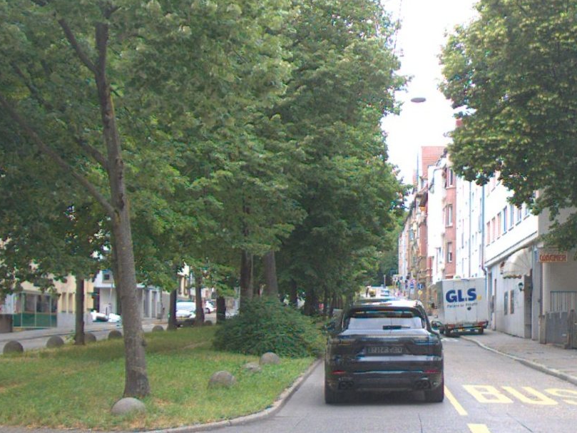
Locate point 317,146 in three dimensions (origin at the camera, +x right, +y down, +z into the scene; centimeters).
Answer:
(76, -176, 3079)

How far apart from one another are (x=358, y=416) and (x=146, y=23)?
653 cm

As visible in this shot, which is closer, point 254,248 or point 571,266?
point 254,248

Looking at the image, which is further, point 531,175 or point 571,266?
point 571,266

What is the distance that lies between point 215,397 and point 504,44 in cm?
2081

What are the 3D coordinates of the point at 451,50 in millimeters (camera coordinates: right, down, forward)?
(5542, -5431, 39363)

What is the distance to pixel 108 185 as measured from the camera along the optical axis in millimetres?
18383

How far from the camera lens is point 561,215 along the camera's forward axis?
45.5m

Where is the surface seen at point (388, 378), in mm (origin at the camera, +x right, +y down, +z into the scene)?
(1525, 2371, 17630)

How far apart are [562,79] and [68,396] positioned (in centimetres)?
2419

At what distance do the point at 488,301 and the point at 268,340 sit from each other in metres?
29.0

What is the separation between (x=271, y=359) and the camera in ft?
86.2

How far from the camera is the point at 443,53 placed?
129 feet

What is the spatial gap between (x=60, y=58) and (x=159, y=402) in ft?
17.9

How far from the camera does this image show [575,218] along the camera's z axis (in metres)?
39.3

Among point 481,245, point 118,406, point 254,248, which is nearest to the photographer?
point 118,406

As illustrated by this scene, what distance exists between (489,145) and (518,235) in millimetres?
17535

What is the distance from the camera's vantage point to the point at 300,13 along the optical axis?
14639 mm

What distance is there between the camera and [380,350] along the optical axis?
58.3ft

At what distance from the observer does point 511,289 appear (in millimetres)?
56009

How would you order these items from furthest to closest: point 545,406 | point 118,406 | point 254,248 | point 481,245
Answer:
point 481,245 > point 254,248 > point 545,406 > point 118,406

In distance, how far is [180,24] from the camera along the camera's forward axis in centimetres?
1325

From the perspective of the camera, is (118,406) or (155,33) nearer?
(155,33)
